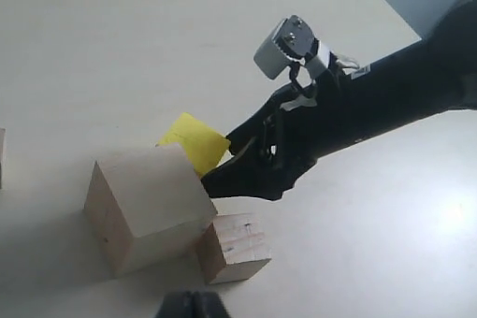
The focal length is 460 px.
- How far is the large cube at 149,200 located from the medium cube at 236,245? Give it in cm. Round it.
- ~10 cm
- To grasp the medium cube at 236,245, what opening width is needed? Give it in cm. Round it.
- ~7 cm
